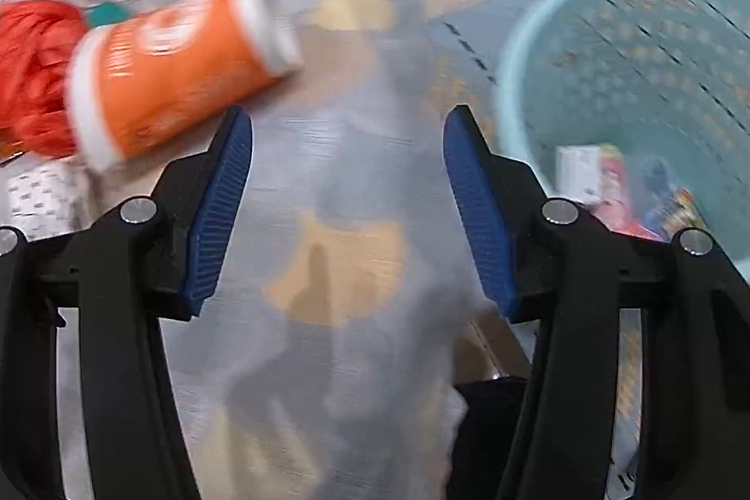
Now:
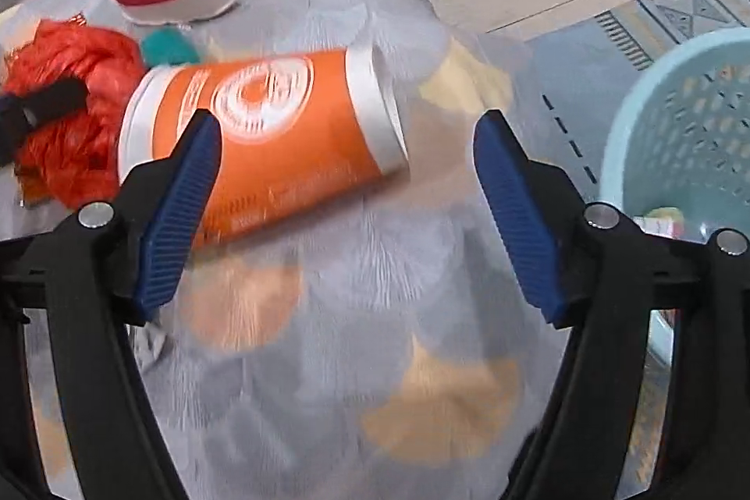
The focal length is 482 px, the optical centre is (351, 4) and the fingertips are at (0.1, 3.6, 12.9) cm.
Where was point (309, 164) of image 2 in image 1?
[210, 70]
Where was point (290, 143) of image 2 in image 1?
[194, 54]
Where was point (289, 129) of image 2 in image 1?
[193, 42]
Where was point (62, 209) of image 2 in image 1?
[32, 159]
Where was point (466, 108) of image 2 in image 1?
[348, 27]
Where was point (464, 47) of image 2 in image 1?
out of view
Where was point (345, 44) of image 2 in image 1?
out of view
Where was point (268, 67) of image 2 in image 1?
[178, 5]
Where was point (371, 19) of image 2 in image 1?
out of view
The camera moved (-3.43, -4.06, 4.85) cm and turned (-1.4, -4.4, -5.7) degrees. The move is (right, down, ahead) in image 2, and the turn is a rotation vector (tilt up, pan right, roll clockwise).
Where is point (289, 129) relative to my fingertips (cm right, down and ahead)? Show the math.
Match in image 1: (193, 42)
Lens distortion: small
With the camera's turn undone = (193, 42) rotated by (1.4, 4.4, 5.7) degrees = (231, 16)
Parallax in y = 16 - 129 = -113 px
Pixels from centre = 16 - 4 = 12 px
Depth = (focal length · move down - pixels from centre · move ahead) / parallax = (482 · (-4.06) - 12 · 4.85) / (-113) = (-1956.92 - 58.2) / (-113) = -2015.12 / (-113) = 17.8 cm
Right of the camera ≈ -2.3 cm
Down from the camera ≈ 4.8 cm
Offset = (right, down, depth) - fingertips = (-2.3, 4.8, 17.8) - (0.1, 3.6, 12.9) = (-2.4, 1.2, 4.9) cm
Is that point where the fingertips would close? no
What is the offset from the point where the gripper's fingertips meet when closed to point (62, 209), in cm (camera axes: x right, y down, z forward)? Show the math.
Match in image 1: (32, 159)
Lens distortion: too large to triangulate
Depth by eye ≈ 22.0 cm
Right of the camera ≈ -16.4 cm
Down from the camera ≈ 11.7 cm
Offset = (right, down, depth) - fingertips = (-16.4, 11.7, 22.0) - (0.1, 3.6, 12.9) = (-16.5, 8.1, 9.1) cm
Is that point where the fingertips would close? no
